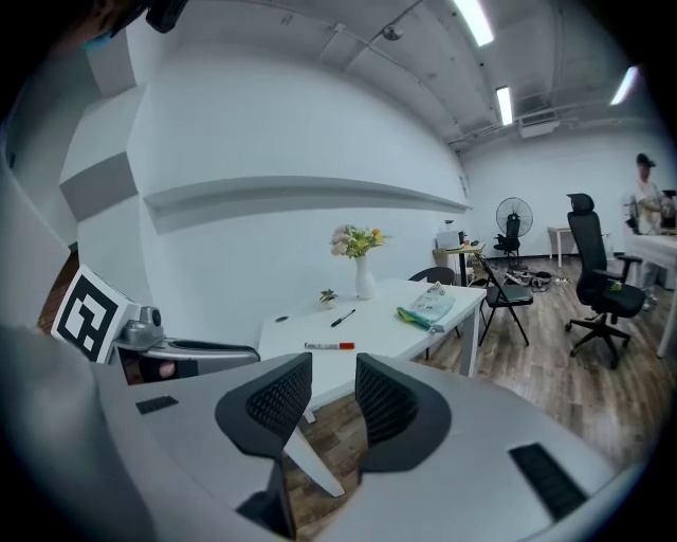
Q1. Find how much deeper the spot at pixel (358, 335) is than the spot at pixel (412, 382) in this image.
A1. ~14.9 inches.

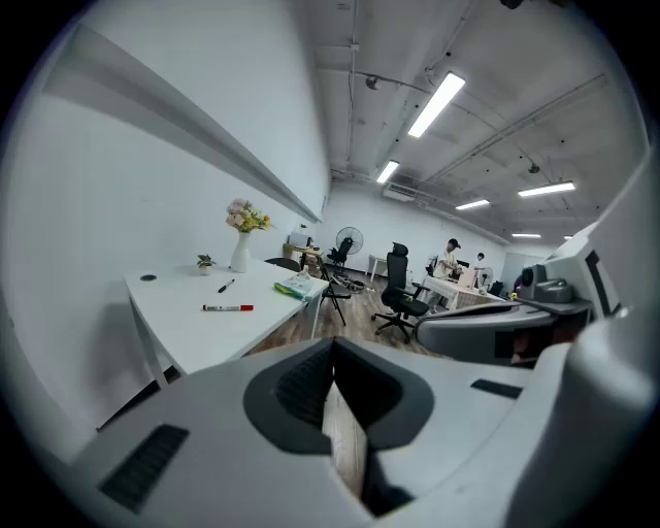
Q2. Find how much deeper the spot at pixel (427, 136) is than the spot at pixel (204, 282) in this image.
A2. ~63.8 inches.

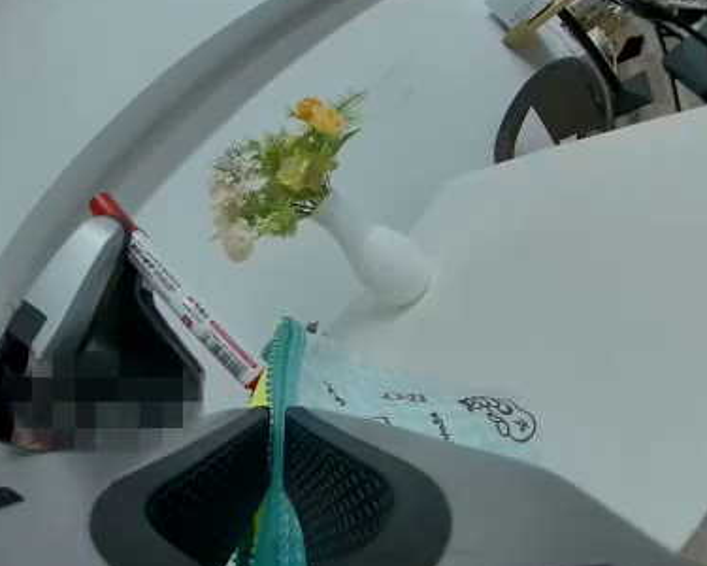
Q3. Find how much deeper the spot at pixel (434, 68) is than the spot at pixel (72, 195) in this image.
A3. ~21.4 inches.

